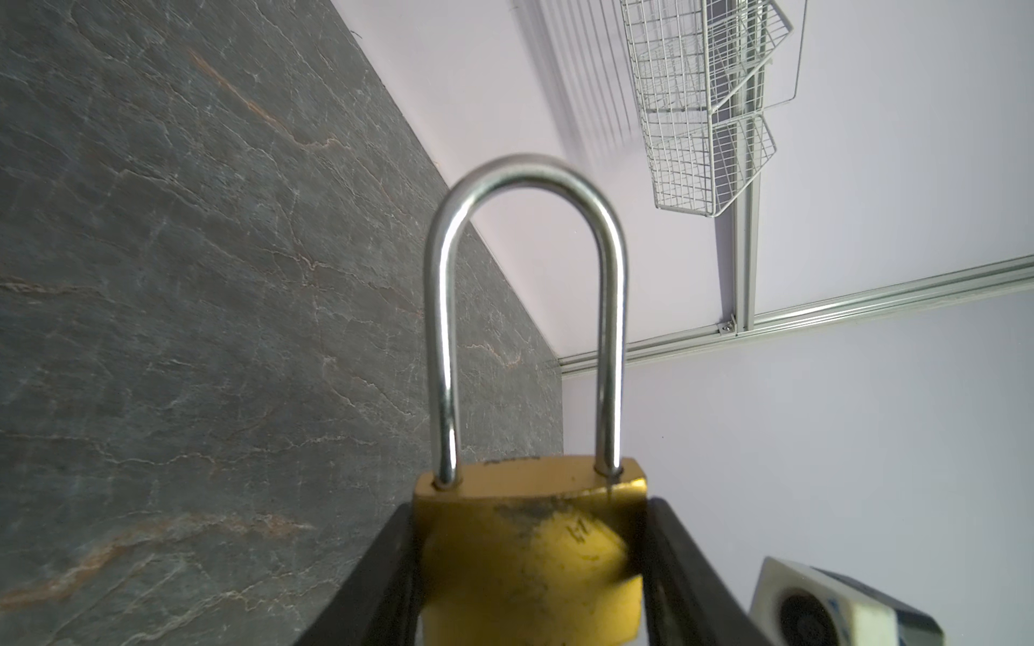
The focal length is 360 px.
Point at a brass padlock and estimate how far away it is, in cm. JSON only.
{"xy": [529, 528], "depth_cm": 7.9}
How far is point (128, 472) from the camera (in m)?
0.161
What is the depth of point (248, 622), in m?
0.189
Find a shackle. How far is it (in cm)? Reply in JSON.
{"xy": [540, 171], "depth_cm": 7.6}
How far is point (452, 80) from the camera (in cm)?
43.8
